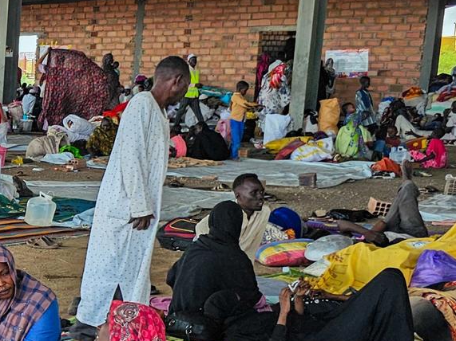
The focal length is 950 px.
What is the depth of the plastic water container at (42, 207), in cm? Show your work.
Edges: (40, 191), (40, 226)
True span ≈ 32.2 cm
Span in pixels = 226 − 191 = 35 px
Distance = focal length × true span ÷ span in pixels = 950 × 32.2 ÷ 35 = 874.0 cm
